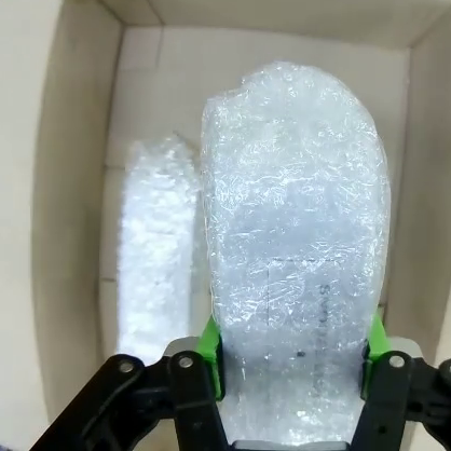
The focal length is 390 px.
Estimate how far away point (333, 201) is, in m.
0.102
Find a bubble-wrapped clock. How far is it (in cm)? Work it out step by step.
Pixel: (294, 214)
Edges: (208, 259), (387, 246)
Size in pixels = sqrt((387 - 208)^2 + (259 - 246)^2) = 179 px
Physical size ≈ 5.1 cm
Depth = focal length * physical size / size in pixels = 390 * 5.1 / 179 = 11.1 cm
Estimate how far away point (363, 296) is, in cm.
10.8
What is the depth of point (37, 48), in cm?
19.8
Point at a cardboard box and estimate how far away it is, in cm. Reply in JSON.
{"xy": [434, 149], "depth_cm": 24.6}
